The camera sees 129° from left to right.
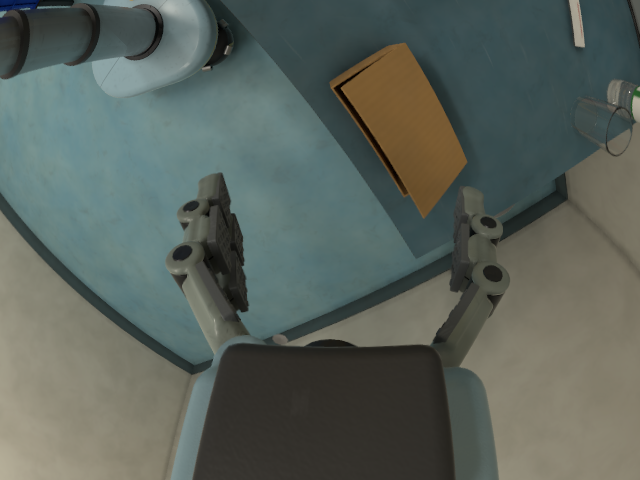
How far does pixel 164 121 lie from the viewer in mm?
1044

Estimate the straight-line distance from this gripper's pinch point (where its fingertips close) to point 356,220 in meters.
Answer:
1.21

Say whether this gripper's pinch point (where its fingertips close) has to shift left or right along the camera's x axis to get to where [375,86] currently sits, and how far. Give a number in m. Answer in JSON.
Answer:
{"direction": "right", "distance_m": 0.037}

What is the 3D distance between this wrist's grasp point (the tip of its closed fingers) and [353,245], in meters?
1.29

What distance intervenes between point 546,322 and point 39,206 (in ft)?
9.60

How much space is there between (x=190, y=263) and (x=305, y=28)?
1.080ft

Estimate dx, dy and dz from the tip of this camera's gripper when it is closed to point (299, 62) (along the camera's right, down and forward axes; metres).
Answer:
(-0.038, -0.201, 0.163)

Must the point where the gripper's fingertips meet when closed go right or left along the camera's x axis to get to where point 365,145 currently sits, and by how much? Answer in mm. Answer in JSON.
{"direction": "right", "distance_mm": 50}

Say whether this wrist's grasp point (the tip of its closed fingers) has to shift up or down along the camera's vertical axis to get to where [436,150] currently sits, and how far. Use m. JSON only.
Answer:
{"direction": "up", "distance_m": 0.074}

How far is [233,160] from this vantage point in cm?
116.5

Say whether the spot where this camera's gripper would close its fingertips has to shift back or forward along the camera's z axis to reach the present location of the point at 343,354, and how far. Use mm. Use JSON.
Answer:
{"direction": "back", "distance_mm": 109}

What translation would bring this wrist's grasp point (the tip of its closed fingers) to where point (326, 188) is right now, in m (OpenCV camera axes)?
(0.017, -0.208, 1.100)

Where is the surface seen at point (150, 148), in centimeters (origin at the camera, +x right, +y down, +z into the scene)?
(-78.6, -42.4, 111.4)

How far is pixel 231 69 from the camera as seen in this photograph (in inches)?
36.78

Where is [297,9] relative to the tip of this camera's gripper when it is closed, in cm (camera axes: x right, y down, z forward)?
(-3.9, -25.9, 12.1)

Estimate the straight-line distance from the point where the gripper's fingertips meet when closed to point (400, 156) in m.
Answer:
0.14

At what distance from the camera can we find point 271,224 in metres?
1.36

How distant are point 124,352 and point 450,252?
241.1 cm

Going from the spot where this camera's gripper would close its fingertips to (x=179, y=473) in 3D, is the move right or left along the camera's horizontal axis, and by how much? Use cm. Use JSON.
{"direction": "left", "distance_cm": 4.0}

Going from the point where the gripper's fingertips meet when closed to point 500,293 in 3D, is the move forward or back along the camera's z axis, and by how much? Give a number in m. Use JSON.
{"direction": "back", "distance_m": 0.061}
